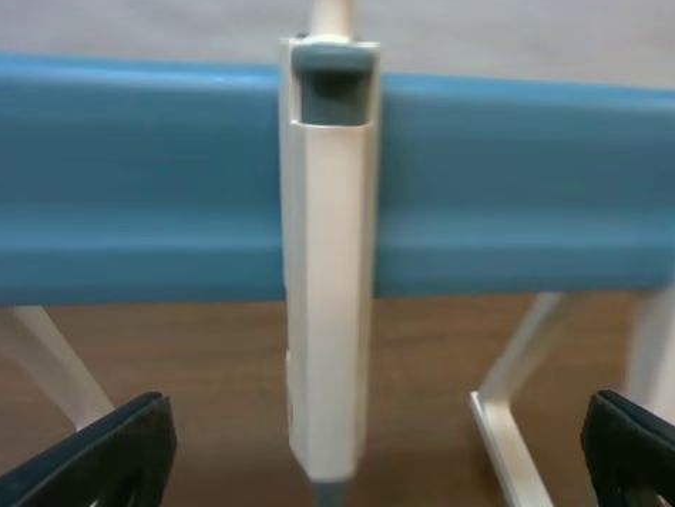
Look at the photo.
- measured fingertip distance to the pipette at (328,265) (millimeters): 45
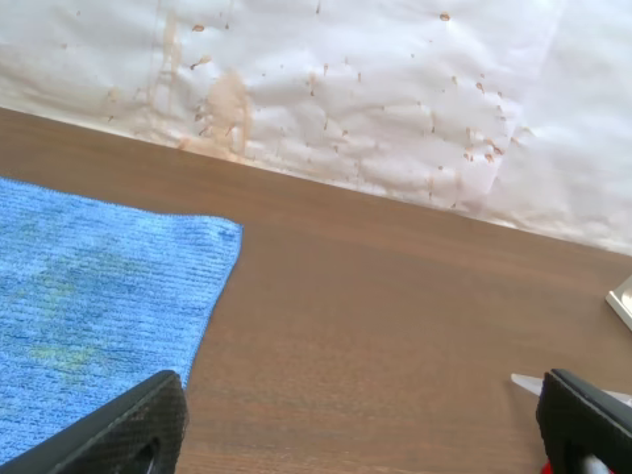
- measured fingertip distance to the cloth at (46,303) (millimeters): 295
